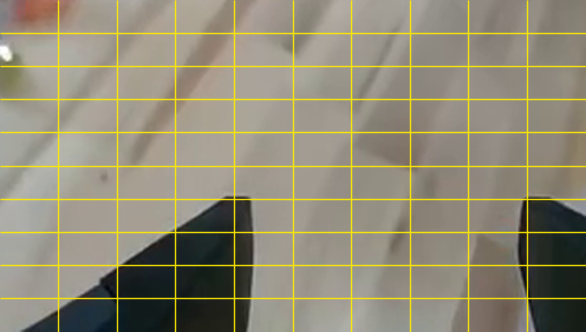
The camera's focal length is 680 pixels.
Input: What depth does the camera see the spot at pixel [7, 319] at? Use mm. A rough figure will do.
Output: approx. 306 millimetres
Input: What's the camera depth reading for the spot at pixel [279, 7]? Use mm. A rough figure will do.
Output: approx. 433 millimetres
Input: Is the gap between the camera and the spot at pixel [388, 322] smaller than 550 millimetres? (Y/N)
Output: Y
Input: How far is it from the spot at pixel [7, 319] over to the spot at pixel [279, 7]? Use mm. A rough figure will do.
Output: approx. 239 millimetres
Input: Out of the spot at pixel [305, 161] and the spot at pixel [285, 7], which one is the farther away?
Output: the spot at pixel [285, 7]
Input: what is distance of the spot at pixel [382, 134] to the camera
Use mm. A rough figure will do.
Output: approx. 393 millimetres
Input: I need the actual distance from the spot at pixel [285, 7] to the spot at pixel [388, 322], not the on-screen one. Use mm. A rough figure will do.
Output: approx. 209 millimetres
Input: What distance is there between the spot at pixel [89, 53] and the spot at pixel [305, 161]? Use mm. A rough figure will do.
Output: approx. 136 millimetres
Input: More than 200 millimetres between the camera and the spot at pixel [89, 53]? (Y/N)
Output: Y
